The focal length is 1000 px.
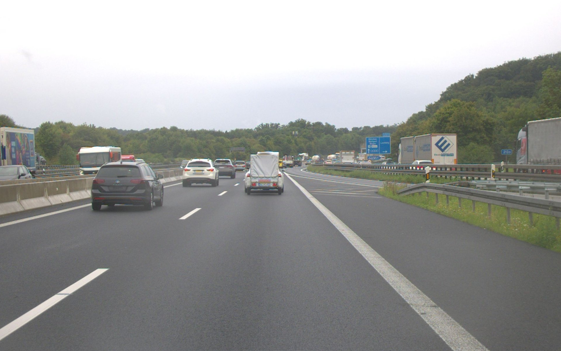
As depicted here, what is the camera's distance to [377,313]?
10.1m

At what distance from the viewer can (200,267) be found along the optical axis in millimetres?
14375

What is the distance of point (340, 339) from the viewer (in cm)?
855

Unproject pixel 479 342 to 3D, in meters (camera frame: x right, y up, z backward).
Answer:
(1.71, -1.42, -8.62)

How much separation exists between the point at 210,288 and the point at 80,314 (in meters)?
2.36

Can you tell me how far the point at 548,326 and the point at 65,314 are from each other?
4.65m

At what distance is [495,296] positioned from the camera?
1141cm

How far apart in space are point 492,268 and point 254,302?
5.03 metres

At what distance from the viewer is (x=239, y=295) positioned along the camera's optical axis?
11558mm

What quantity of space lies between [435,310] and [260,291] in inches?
89.1

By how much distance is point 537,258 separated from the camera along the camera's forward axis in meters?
15.7

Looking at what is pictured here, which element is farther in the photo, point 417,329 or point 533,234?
point 533,234

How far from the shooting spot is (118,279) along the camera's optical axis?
42.4ft

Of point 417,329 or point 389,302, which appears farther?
point 389,302

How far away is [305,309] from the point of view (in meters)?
10.4

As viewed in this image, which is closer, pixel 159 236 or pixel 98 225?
pixel 159 236

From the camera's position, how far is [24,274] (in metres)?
13.3

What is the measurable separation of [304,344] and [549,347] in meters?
2.06

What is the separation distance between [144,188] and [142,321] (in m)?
19.5

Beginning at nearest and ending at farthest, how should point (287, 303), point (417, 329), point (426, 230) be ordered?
point (417, 329), point (287, 303), point (426, 230)

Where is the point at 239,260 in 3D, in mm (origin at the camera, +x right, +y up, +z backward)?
(-635, -1315, -15643)

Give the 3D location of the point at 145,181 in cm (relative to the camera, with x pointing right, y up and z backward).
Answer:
(-389, -18, -2885)

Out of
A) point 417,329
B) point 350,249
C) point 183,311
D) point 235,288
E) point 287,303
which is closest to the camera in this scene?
point 417,329
